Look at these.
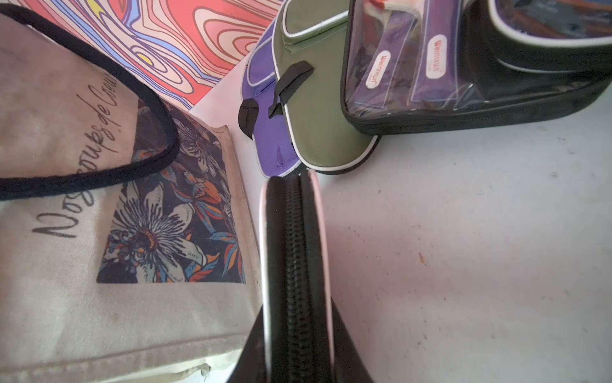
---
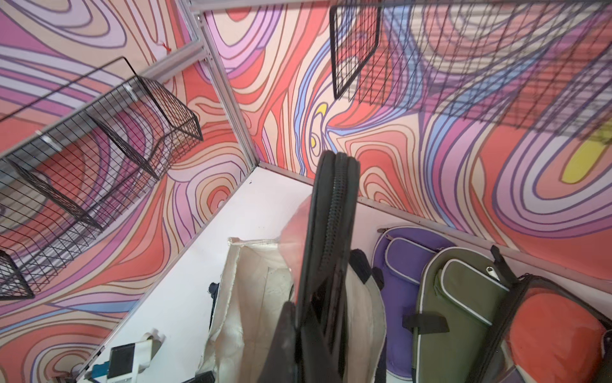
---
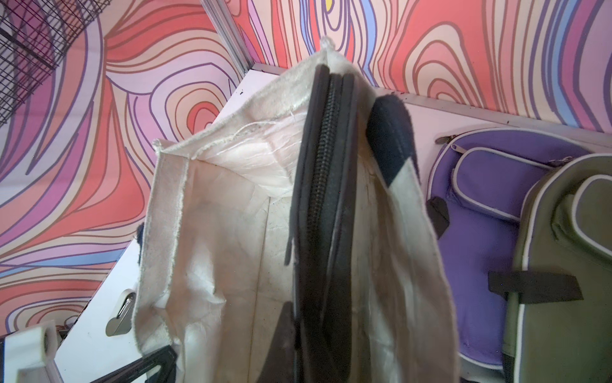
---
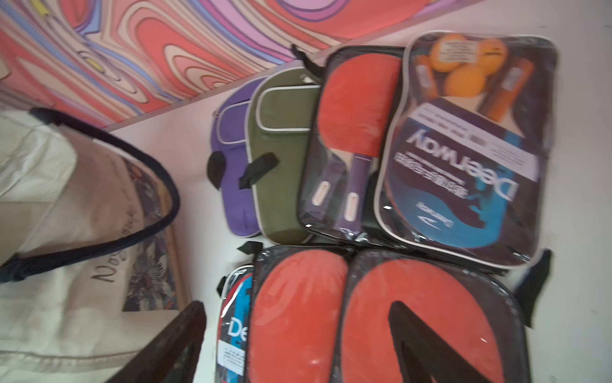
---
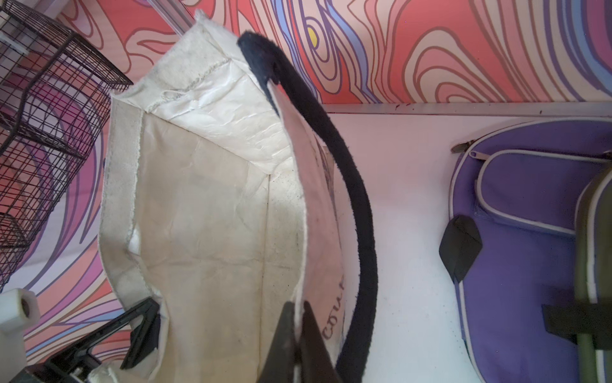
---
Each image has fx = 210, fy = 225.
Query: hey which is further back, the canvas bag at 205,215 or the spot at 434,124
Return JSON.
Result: {"result": "spot at 434,124"}
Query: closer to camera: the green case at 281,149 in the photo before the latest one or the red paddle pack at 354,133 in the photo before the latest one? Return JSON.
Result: {"result": "red paddle pack"}
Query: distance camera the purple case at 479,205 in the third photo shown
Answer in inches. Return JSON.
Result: {"result_in": 10.6}
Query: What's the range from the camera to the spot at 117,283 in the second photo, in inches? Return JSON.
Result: {"result_in": 21.6}
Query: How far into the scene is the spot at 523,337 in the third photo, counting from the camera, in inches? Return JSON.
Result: {"result_in": 8.3}
